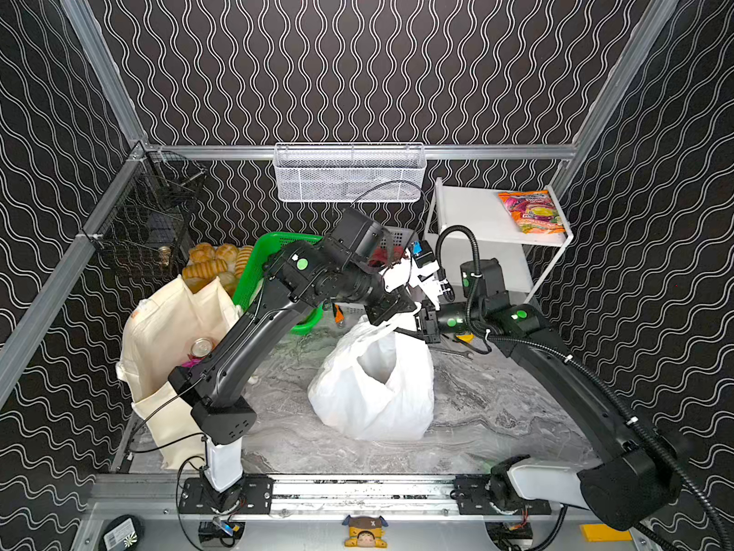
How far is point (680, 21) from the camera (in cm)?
68.4
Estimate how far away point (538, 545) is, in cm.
69.8
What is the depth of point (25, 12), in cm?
59.6
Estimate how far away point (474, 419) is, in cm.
87.2
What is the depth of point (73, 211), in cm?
70.9
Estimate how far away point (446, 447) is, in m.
0.830
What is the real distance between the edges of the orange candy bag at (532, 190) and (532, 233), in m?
0.143
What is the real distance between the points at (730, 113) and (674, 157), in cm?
10.7
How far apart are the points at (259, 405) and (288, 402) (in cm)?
7.3
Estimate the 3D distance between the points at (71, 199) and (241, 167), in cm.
44.5
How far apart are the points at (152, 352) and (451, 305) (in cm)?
66.7
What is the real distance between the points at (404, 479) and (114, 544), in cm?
61.6
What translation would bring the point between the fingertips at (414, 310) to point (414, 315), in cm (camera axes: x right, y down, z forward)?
0.2, 1.0, 1.8
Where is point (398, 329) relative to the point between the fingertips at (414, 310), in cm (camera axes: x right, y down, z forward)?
-2.0, 4.2, 5.4
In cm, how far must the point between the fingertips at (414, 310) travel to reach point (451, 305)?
7.3
